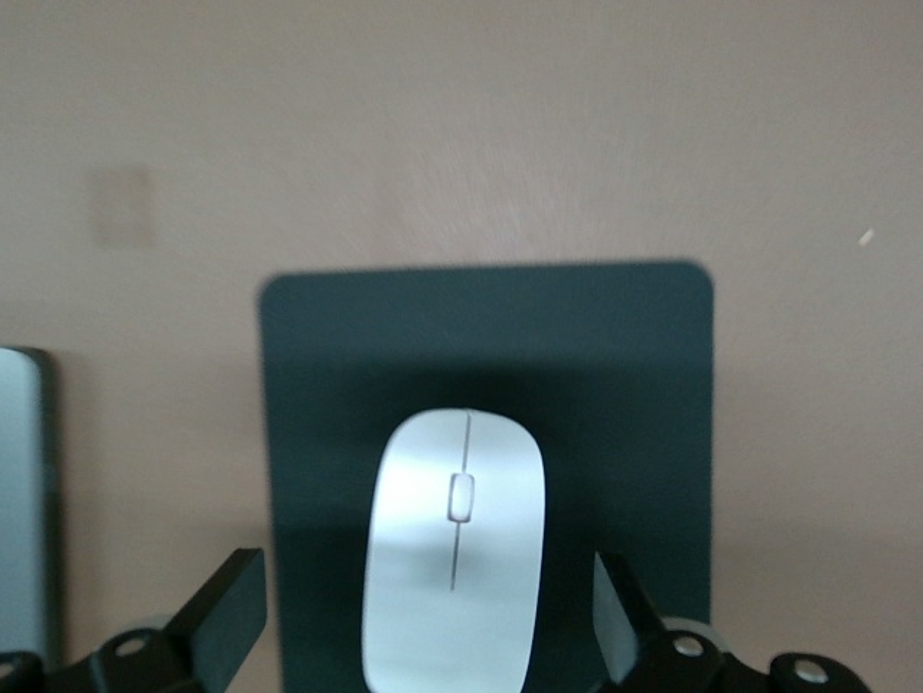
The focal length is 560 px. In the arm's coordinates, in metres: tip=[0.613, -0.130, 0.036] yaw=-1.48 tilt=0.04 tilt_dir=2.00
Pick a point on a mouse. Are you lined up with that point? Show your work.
Mouse: pixel (456, 527)
Where the gripper would land: (435, 540)
Error right in the image ≈ 0.006 m
Error up in the image ≈ 0.004 m
Image right, in the arm's axes = (cos(yaw), sin(yaw)) = (cos(-1.48), sin(-1.48)) = (0.091, -0.996)
Image up, in the arm's axes = (-sin(yaw), cos(yaw)) = (0.996, 0.091)
Move = error right × image right + error up × image up = 0.006 × (0.091, -0.996) + 0.004 × (0.996, 0.091) = (0.005, -0.006) m
New position = tip + move = (0.613, -0.130) + (0.005, -0.006) = (0.618, -0.136) m
Distance to move = √(0.005² + (-0.006)²) = 0.008 m
Lined up (within 0.02 m)? 0.008 < 0.02, so yes
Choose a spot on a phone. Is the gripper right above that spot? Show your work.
Phone: pixel (31, 501)
Where the gripper would land: (435, 540)
Error right in the image ≈ -0.149 m
Error up in the image ≈ 0.009 m
Image right, in the arm's axes = (cos(yaw), sin(yaw)) = (cos(-1.48), sin(-1.48)) = (0.091, -0.996)
Image up, in the arm's axes = (-sin(yaw), cos(yaw)) = (0.996, 0.091)
Move = error right × image right + error up × image up = -0.149 × (0.091, -0.996) + 0.009 × (0.996, 0.091) = (-0.005, 0.149) m
New position = tip + move = (0.613, -0.130) + (-0.005, 0.149) = (0.608, 0.019) m
Distance to move = √((-0.005)² + 0.149²) = 0.149 m
Lined up (within 0.02 m)? 0.149 ≥ 0.02, so no
